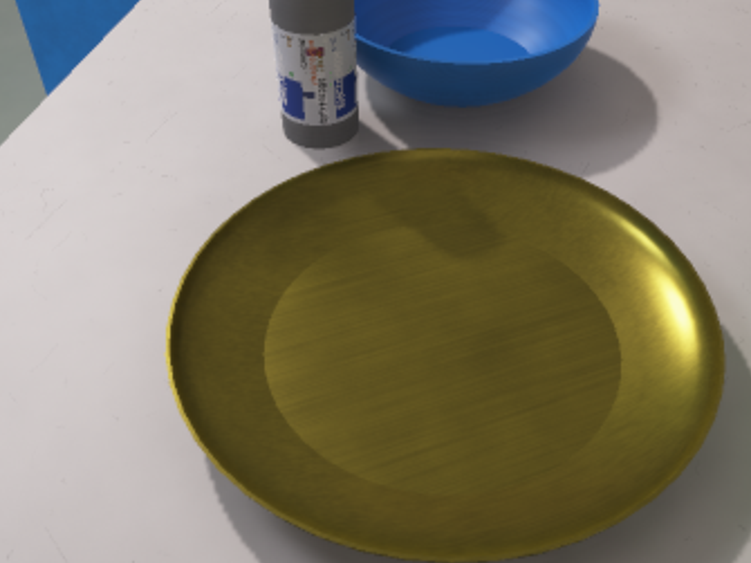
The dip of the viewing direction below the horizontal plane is 44 deg.
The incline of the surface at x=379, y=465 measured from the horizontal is 0 deg.
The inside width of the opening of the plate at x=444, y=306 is 0.215 m.
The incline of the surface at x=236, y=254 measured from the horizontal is 31 deg.
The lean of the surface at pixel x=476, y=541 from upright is 61 deg.
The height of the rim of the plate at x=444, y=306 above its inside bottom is 0.020 m.
